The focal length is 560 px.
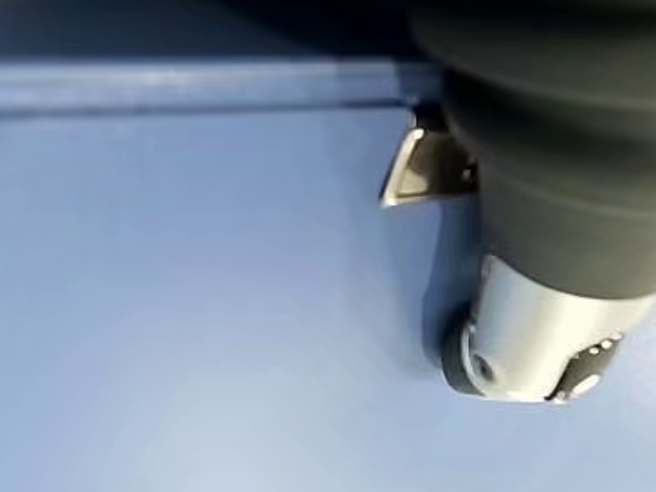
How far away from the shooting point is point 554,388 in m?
0.088

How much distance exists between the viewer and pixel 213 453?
8.9cm

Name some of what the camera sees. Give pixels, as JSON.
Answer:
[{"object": "blue cover", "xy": [76, 352]}]

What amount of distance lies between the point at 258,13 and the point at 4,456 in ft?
0.226

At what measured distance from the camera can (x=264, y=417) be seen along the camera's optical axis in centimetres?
8.9

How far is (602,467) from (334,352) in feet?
0.332

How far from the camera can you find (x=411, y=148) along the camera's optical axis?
0.075m

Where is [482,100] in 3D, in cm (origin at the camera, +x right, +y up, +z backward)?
(1.8, 1.7, -6.8)

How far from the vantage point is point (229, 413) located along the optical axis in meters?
0.087

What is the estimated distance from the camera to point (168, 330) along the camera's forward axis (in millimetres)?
77

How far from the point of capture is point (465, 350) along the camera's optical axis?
0.094 m

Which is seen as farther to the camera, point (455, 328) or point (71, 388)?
point (455, 328)

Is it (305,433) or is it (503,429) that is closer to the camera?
(305,433)

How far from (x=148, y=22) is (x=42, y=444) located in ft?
0.191

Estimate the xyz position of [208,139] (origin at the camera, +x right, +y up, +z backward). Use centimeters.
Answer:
(-1.4, 1.2, -6.6)

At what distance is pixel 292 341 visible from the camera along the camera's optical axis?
0.084 meters

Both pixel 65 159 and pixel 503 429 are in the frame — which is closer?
pixel 65 159
